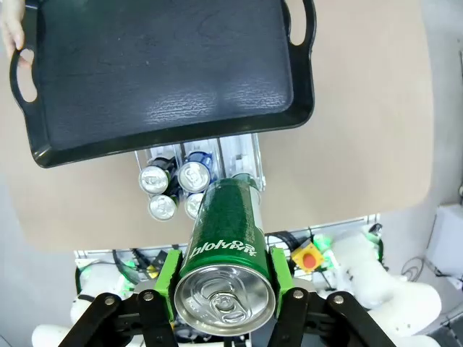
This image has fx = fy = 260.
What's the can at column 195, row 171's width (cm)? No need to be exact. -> I'd estimate 5 cm.
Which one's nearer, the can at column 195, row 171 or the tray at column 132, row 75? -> Going with the tray.
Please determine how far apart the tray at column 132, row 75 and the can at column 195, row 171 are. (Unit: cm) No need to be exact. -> Just about 18 cm.
